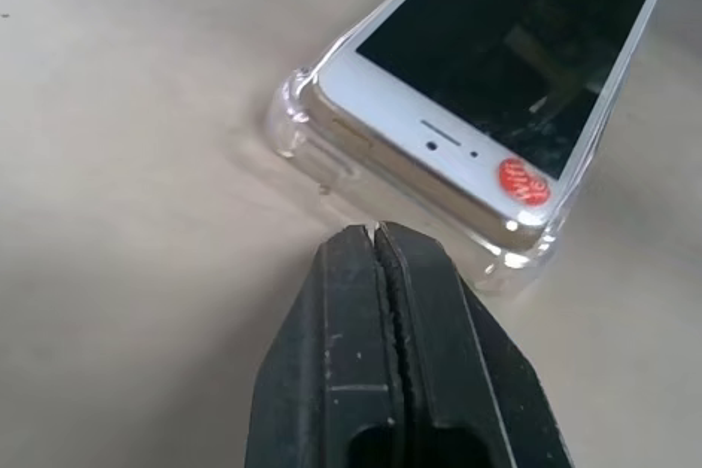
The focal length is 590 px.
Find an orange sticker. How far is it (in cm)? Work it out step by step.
Pixel: (526, 188)
Opposite edges: (499, 165), (544, 201)
Apparent size = sqrt((544 - 499)^2 + (201 - 165)^2) = 58 px
Physical size ≈ 1.1 cm
Depth = focal length * physical size / apparent size = 590 * 1.1 / 58 = 11.2 cm
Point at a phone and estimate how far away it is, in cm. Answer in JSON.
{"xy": [474, 85], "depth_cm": 12.9}
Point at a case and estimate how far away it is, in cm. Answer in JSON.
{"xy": [491, 267], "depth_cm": 11.0}
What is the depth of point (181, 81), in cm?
11.7
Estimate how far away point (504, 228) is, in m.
0.111
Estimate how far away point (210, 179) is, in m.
0.105
